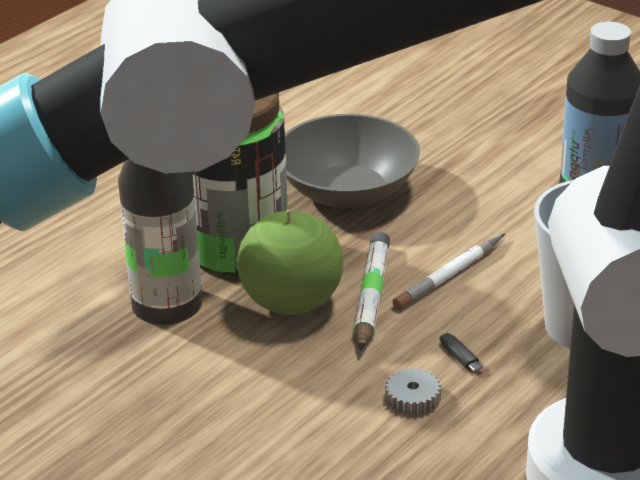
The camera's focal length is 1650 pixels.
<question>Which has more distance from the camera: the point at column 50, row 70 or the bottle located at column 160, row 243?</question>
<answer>point at column 50, row 70</answer>
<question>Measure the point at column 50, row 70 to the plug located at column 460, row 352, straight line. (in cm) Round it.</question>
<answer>55</answer>
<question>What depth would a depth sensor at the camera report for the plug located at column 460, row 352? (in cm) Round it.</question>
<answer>115</answer>
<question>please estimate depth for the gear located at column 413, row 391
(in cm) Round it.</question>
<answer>111</answer>
